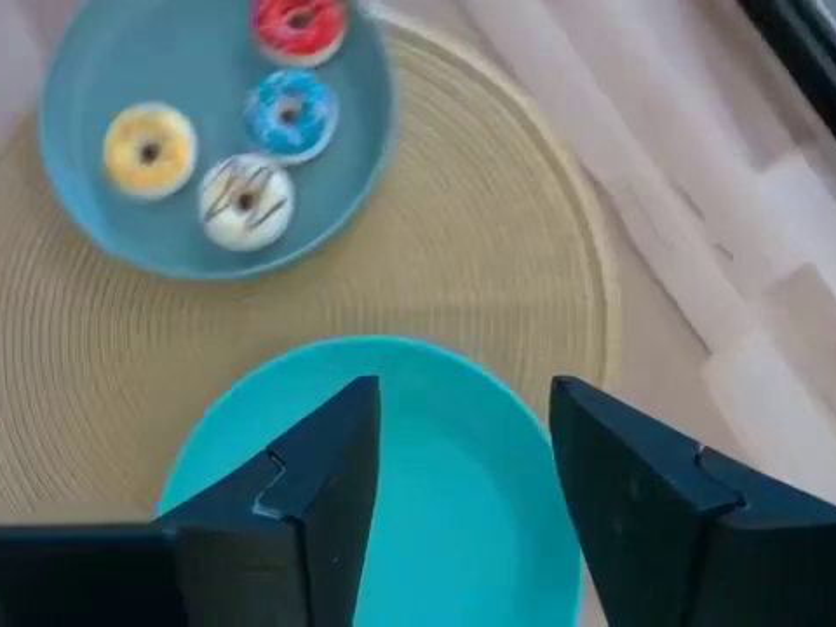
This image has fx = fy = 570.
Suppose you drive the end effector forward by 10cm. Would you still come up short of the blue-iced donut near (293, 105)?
yes
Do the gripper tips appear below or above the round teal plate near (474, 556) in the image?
above
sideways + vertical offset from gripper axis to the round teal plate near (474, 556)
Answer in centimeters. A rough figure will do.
right by 1cm, then down by 16cm
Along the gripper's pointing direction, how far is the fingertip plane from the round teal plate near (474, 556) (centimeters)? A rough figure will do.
about 12cm
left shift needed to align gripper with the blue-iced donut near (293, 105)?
yes
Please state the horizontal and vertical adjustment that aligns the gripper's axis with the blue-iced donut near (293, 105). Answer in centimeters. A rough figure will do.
left by 8cm, then up by 5cm
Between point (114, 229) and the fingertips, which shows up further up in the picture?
point (114, 229)
